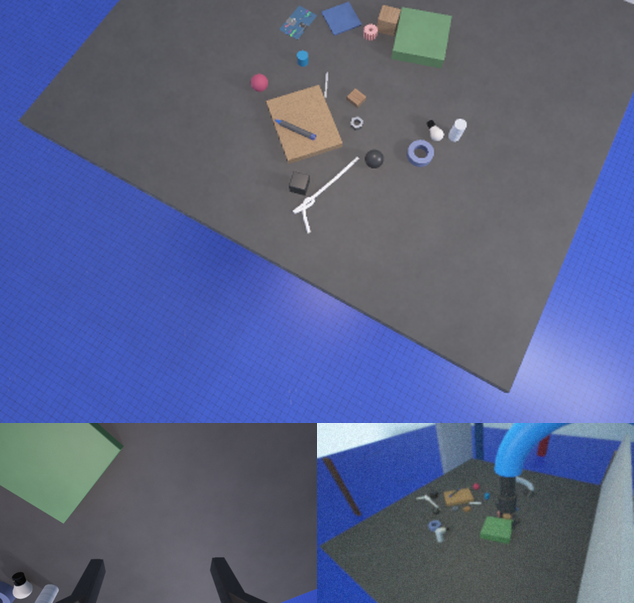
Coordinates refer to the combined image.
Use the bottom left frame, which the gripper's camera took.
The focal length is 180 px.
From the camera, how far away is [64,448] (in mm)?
196

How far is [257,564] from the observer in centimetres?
34.0

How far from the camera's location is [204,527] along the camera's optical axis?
29.4 cm

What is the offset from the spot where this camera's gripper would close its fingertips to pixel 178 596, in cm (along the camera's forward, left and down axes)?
(26.2, -4.2, 14.2)

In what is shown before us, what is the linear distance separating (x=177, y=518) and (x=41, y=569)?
10.14 inches

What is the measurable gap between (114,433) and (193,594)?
13.07 inches

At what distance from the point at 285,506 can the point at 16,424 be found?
1.222 feet

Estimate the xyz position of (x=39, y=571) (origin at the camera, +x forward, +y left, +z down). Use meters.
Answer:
(0.317, 0.214, 0.105)

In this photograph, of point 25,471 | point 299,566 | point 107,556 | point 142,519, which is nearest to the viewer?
point 25,471

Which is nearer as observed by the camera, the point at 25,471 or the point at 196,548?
the point at 25,471

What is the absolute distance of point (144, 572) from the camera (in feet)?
1.093

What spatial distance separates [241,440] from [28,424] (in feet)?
0.816

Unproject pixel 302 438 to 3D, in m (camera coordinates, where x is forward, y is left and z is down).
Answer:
(0.238, -0.193, -0.099)

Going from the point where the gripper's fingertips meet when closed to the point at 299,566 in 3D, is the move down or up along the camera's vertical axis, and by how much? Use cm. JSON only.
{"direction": "down", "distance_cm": 7.4}

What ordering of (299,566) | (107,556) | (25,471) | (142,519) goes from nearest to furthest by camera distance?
1. (25,471)
2. (142,519)
3. (107,556)
4. (299,566)

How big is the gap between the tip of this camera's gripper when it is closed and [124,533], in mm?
192

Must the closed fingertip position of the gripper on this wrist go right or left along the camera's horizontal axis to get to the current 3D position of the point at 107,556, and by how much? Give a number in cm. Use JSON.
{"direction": "left", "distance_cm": 8.8}

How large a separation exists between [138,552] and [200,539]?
111 millimetres

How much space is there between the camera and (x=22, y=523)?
272mm

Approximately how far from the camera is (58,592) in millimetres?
343

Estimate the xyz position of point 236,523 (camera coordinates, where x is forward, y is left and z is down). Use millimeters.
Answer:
(294, -130, 18)

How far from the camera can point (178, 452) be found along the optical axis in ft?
0.777

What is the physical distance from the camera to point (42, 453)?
0.196 m

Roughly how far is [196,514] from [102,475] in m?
0.154

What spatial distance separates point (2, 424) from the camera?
18.2 cm

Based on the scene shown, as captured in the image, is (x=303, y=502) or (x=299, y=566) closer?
(x=303, y=502)
